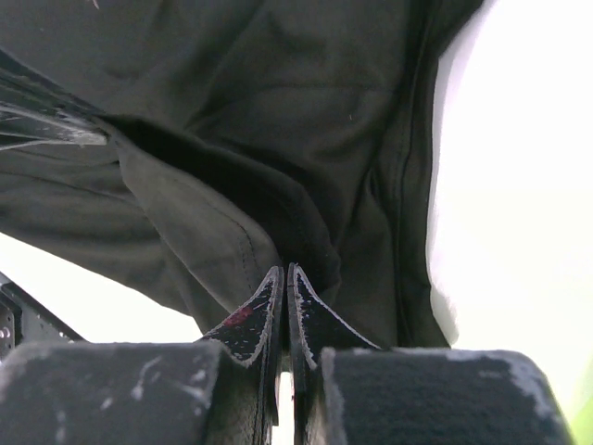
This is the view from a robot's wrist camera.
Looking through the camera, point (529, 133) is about 159 millimeters away.
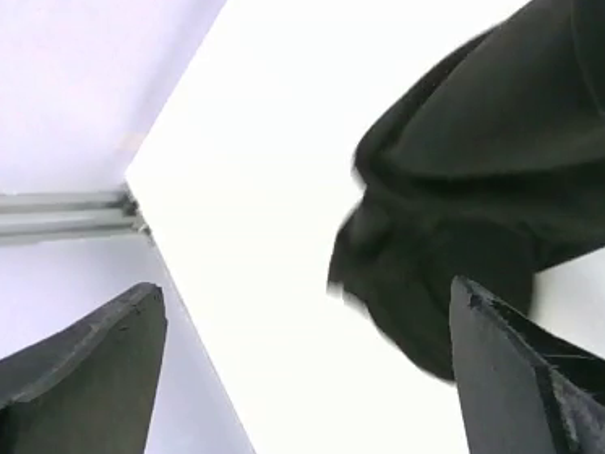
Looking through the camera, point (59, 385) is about 88 millimeters away.
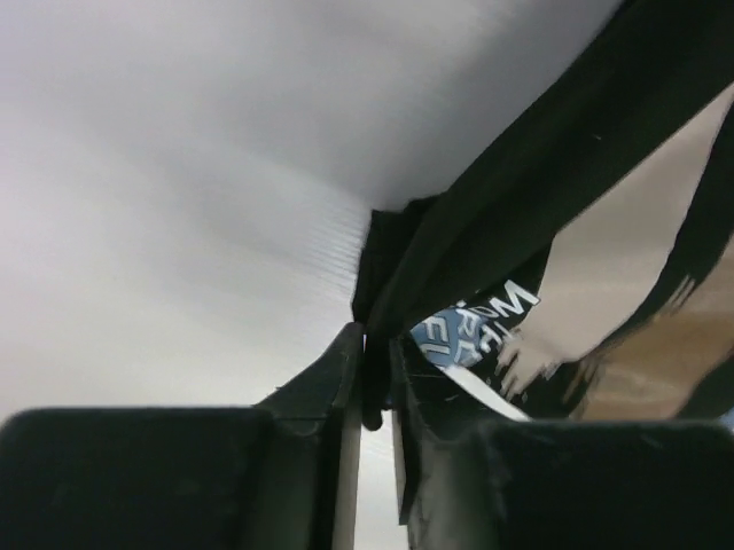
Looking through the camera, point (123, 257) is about 198 millimeters away.
